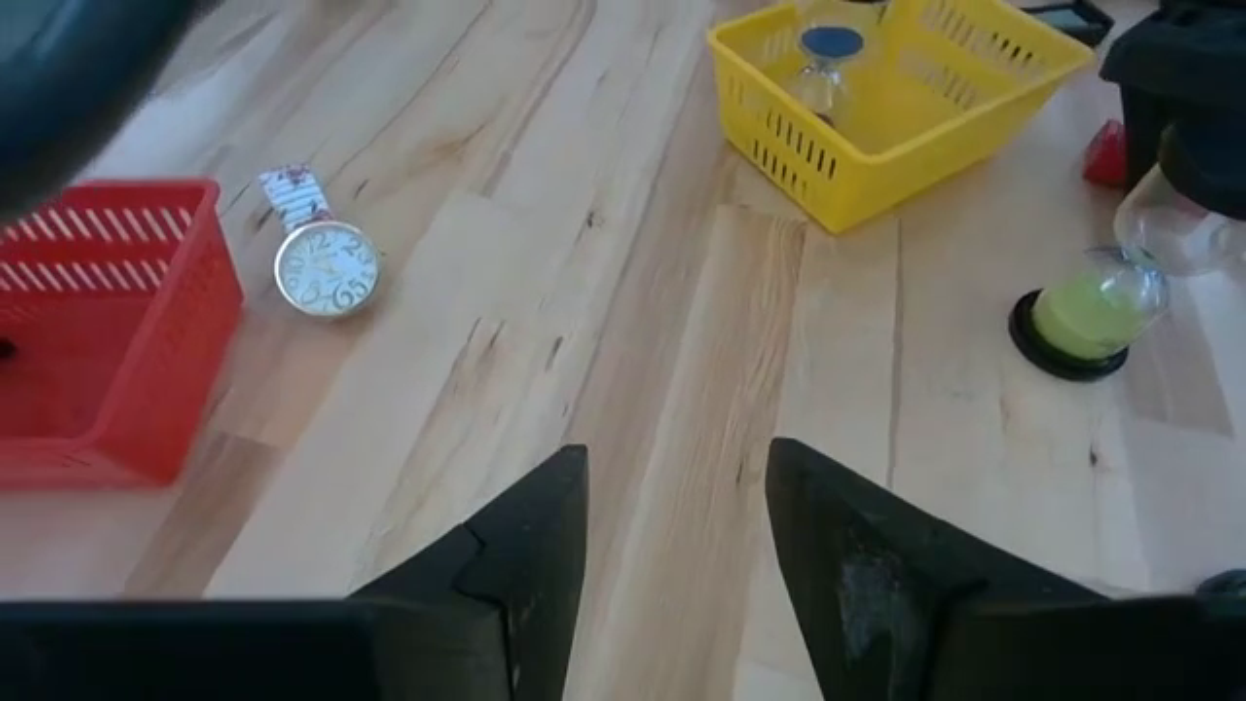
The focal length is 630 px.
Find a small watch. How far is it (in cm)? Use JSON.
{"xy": [326, 265], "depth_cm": 25.9}
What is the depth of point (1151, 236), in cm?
21.7
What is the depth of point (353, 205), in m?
0.310
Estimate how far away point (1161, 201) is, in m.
0.206
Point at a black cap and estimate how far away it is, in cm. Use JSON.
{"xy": [1204, 143], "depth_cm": 18.9}
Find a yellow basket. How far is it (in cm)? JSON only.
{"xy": [966, 67], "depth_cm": 33.7}
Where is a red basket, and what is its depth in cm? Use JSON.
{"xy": [119, 281], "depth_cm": 26.3}
